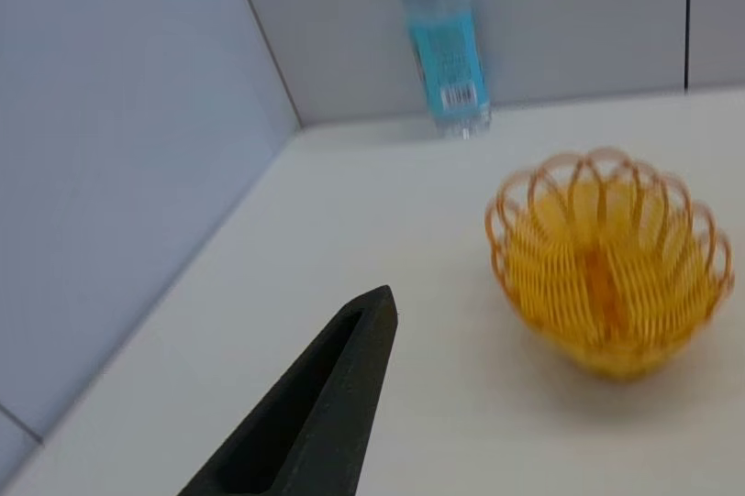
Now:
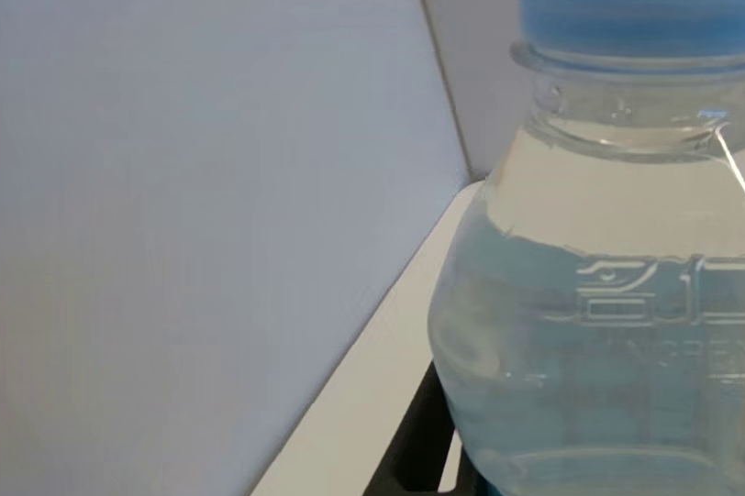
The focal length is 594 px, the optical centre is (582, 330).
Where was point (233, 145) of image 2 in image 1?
[81, 42]
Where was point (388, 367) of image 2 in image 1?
[243, 242]
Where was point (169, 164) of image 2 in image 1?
[28, 43]
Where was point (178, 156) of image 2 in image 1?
[35, 39]
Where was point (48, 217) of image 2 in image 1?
out of view
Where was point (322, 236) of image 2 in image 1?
[169, 136]
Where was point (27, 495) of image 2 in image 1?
out of view
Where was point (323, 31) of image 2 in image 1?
out of view
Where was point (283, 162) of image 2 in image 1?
[126, 67]
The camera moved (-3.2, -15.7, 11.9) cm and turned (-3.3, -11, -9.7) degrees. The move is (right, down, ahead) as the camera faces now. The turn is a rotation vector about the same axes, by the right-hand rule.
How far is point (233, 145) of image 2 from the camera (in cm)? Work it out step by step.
Same point in image 1: (81, 42)
Lens distortion: small
With the camera's turn undone = (81, 42) rotated by (3.3, 11, 9.7) degrees = (289, -28)
Parallax in y = -28 - 145 = -173 px
Pixels from centre = -28 - 330 = -358 px
Depth = (focal length × move down - pixels from centre × move ahead) / parallax = (594 × (-15.7) - (-358) × 11.9) / (-173) = (-9325.8 - (-4260.2)) / (-173) = -5065.6 / (-173) = 29.3 cm
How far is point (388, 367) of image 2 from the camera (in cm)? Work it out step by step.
Same point in image 1: (243, 242)
Lens distortion: small
With the camera's turn undone = (243, 242) rotated by (3.3, 11, 9.7) degrees = (398, 172)
Parallax in y = 172 - 367 = -195 px
Pixels from centre = 172 - 330 = -158 px
Depth = (focal length × move down - pixels from centre × move ahead) / parallax = (594 × (-15.7) - (-158) × 11.9) / (-195) = (-9325.8 - (-1880.2)) / (-195) = -7445.6 / (-195) = 38.2 cm
